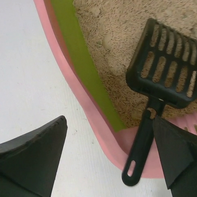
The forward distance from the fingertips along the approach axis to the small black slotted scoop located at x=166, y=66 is 8cm.
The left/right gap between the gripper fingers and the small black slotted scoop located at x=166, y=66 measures 7cm right.
